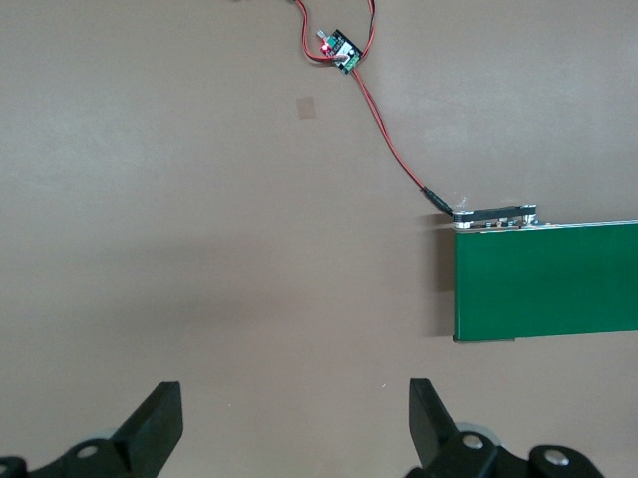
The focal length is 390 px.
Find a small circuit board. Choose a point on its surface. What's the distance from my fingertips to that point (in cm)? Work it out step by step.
Where the fingertips would meet: at (297, 389), depth ≈ 16.4 cm
Small circuit board: at (337, 45), depth ≈ 51.2 cm
Ahead = object depth - fingertip depth = 51.2 - 16.4 = 34.8 cm
Right of the fingertips ≈ 3.1 cm
Down from the fingertips ≈ -32.6 cm
Distance = √(ahead² + right² + down²) = √(34.8² + 3.1² + (-32.6)²) = 47.8 cm
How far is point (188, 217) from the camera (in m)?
0.564
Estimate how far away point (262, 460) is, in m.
0.636
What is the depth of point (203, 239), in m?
0.569
